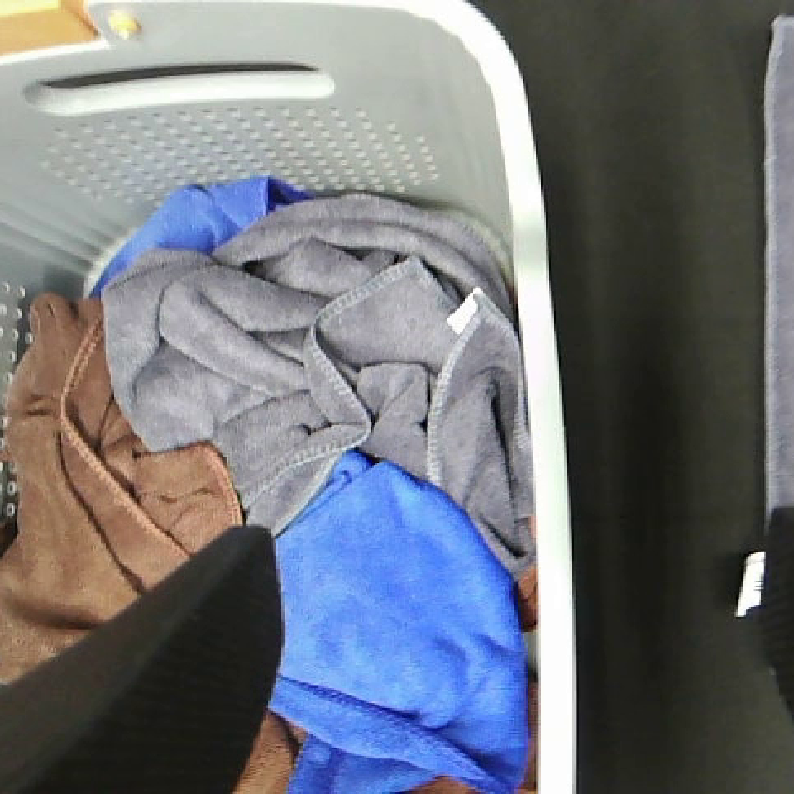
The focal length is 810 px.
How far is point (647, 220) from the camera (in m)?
0.438
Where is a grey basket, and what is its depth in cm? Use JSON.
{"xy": [394, 98], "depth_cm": 32.0}
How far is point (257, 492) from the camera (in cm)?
38.5
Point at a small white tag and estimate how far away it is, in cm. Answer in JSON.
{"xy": [748, 578], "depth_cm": 41.1}
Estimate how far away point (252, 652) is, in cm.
10.8
